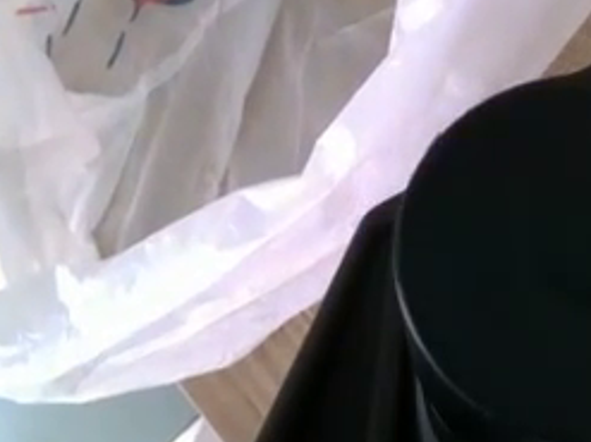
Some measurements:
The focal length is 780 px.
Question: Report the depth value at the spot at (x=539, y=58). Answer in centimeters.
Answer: 24.0 centimeters

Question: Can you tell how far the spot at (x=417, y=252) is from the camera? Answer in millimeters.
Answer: 67 millimeters

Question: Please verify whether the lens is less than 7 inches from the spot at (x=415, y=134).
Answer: no

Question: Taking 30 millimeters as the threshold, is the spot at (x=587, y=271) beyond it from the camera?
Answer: yes

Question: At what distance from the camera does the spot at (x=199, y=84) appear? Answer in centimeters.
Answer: 35.6 centimeters

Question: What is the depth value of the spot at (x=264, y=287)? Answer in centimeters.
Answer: 26.6 centimeters

